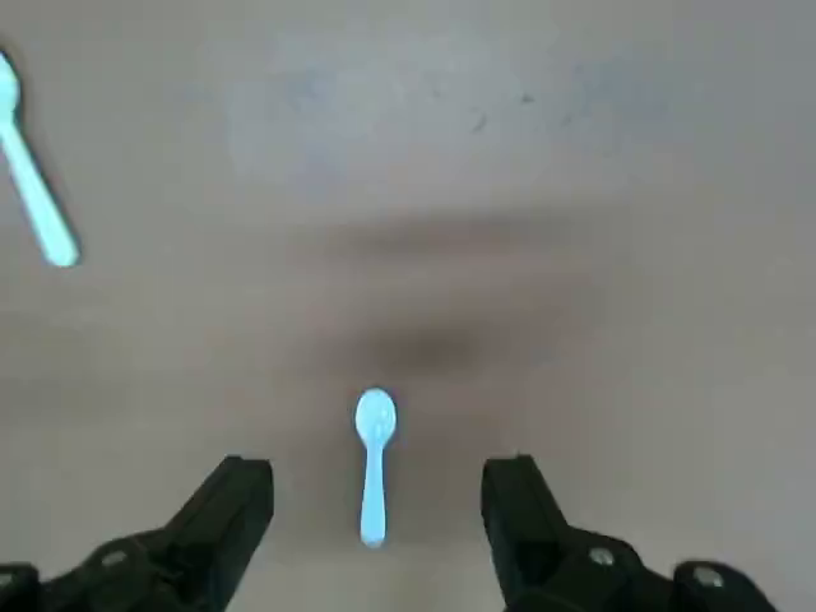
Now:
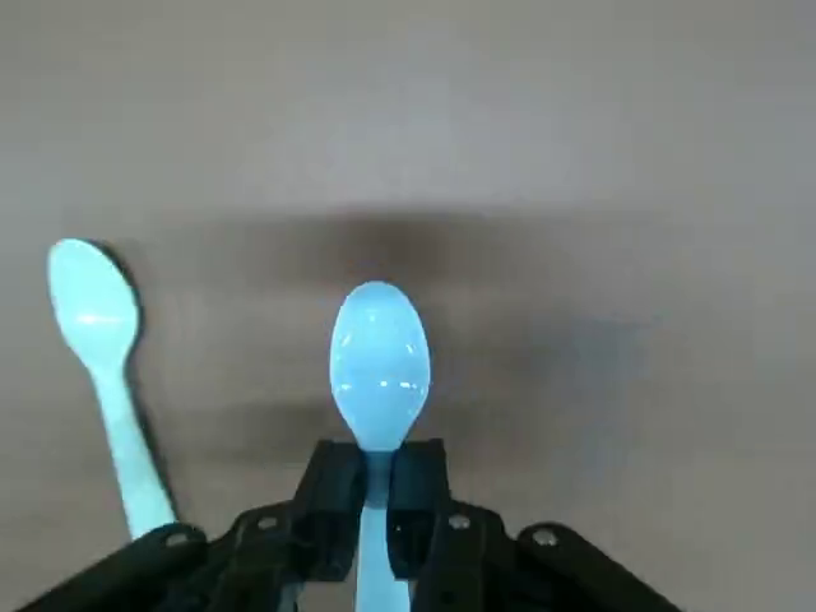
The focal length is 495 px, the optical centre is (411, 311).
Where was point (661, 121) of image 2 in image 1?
out of view
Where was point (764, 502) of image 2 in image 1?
[425, 183]
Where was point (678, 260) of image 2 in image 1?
[338, 20]
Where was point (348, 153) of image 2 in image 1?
out of view
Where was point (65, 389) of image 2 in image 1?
out of view
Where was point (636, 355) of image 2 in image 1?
[325, 86]
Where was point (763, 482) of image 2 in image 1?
[421, 169]
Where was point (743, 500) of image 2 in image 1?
[412, 182]
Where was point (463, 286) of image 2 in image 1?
[211, 48]
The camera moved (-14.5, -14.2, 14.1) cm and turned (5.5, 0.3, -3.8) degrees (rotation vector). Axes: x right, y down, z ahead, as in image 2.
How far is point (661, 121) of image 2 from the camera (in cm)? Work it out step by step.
Same point in image 1: out of view, so can't triangulate
Depth: about 18.6 cm
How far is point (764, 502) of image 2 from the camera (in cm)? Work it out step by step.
Same point in image 1: (425, 183)
Lens distortion: small
With the camera's turn undone = (425, 183) rotated by (-5.5, -0.3, 3.8) degrees = (429, 234)
Parallax in x = 429 - 764 = -335 px
Pixels from centre = 429 - 411 = 18 px
Depth = (focal length * move right - pixels from centre * move ahead) / parallax = (495 * (-14.5) - 18 * 14.1) / (-335) = (-7177.5 - 253.8) / (-335) = -7431.3 / (-335) = 22.2 cm
